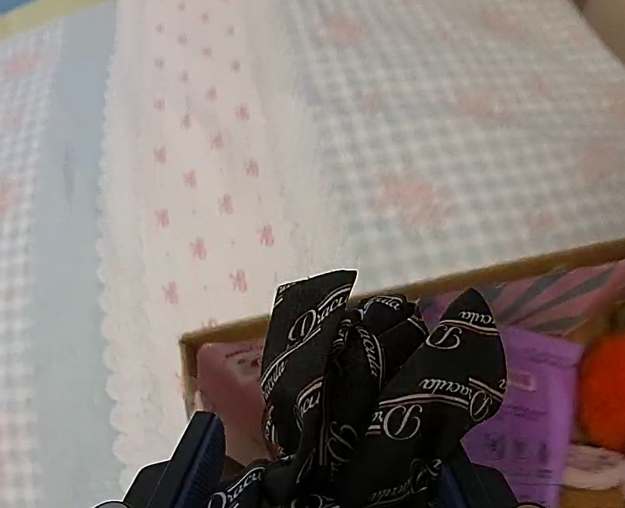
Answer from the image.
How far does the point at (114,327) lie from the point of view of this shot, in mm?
306 mm
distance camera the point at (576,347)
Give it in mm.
235 mm
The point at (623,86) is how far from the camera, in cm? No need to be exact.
40 cm
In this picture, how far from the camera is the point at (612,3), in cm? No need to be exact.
58 cm
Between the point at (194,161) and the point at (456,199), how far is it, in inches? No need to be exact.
8 in
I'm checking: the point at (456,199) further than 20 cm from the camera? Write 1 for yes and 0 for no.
1
